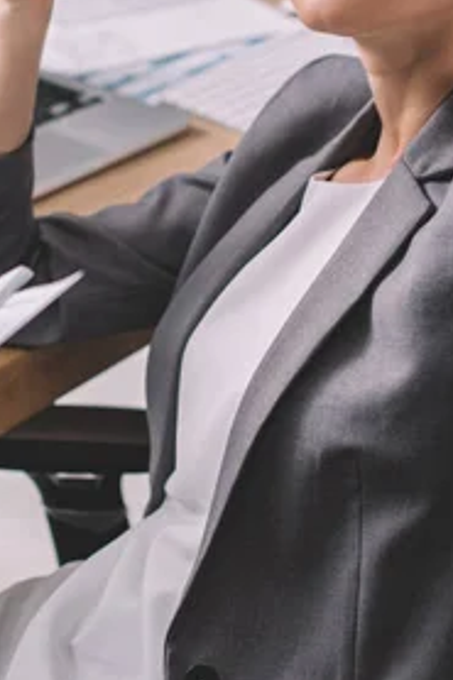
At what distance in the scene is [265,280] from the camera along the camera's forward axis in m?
1.36

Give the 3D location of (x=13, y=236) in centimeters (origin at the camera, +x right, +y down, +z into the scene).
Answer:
(-17, -8, 148)

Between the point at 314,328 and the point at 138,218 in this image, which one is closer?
the point at 314,328

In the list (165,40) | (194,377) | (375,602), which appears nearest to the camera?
(375,602)

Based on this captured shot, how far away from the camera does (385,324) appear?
1.17 metres

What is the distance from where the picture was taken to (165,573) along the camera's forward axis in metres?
1.32

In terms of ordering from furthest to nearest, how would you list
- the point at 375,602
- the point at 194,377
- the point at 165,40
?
the point at 165,40 > the point at 194,377 > the point at 375,602

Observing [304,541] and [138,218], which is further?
[138,218]

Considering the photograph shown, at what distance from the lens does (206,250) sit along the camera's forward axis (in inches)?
57.8

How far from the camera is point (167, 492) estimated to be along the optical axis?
138 cm

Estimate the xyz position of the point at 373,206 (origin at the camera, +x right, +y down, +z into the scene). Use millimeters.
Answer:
(97, -88, 1238)

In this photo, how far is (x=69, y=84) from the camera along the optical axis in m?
1.93

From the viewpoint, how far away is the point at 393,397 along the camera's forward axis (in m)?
1.14

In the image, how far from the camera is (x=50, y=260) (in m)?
1.51

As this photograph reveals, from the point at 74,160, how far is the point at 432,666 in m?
0.76

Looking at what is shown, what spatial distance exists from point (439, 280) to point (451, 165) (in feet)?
0.32

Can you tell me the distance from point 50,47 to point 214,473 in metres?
0.87

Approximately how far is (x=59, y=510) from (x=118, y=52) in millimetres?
658

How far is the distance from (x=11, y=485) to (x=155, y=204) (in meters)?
1.37

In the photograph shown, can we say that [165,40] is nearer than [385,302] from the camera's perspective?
No

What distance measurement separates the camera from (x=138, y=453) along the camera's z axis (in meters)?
1.49

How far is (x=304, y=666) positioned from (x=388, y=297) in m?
0.24

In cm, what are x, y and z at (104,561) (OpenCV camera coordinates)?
(-9, 16, 141)
